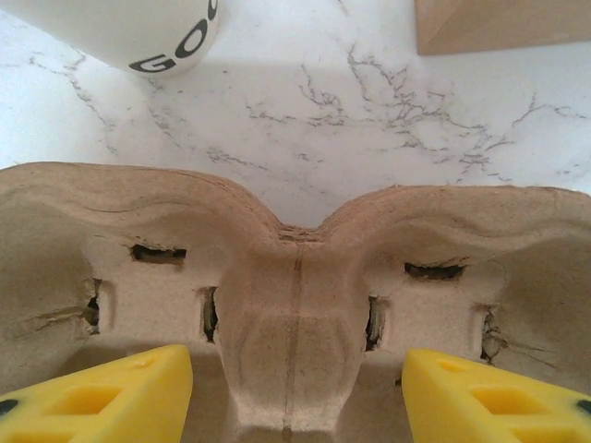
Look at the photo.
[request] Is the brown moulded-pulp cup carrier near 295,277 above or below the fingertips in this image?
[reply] Above.
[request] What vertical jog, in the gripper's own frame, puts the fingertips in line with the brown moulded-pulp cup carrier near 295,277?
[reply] Up by 0.5in.
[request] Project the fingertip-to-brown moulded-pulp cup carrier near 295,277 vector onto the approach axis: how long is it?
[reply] About 0.8in.
